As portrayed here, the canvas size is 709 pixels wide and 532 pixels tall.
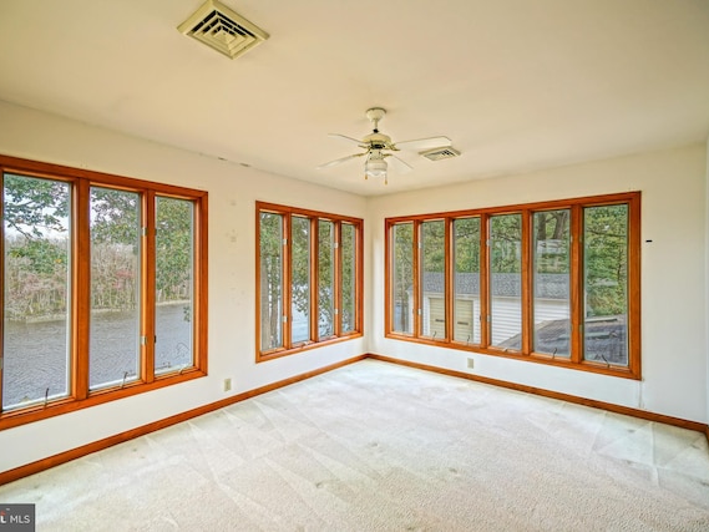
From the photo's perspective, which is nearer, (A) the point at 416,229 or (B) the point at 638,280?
(B) the point at 638,280

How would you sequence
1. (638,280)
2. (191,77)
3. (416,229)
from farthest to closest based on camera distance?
(416,229), (638,280), (191,77)

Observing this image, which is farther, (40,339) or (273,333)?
(273,333)

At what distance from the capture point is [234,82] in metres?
2.24

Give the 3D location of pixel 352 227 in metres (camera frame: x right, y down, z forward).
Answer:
(-0.04, -0.59, 5.71)

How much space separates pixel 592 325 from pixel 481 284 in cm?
126

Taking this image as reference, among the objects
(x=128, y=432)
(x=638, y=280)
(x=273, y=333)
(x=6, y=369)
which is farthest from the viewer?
(x=273, y=333)

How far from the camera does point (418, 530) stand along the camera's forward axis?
6.87 feet

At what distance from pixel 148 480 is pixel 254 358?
1726 mm

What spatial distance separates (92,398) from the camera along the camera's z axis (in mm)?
2926

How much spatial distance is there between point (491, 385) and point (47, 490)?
14.0ft

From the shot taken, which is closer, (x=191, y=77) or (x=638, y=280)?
(x=191, y=77)

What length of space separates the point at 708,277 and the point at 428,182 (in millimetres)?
2899

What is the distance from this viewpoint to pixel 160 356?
11.2ft

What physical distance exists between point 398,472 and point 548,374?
2460 millimetres

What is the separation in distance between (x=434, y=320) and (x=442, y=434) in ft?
7.23

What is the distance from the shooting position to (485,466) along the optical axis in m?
2.77

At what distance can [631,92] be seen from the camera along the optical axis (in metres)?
2.41

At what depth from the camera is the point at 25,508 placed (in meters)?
2.23

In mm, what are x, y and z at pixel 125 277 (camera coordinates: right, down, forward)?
(-2004, 99, 3218)

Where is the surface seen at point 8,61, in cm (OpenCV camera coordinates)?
(-189, -112, 200)

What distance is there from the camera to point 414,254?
5486 millimetres

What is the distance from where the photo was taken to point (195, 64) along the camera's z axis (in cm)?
203
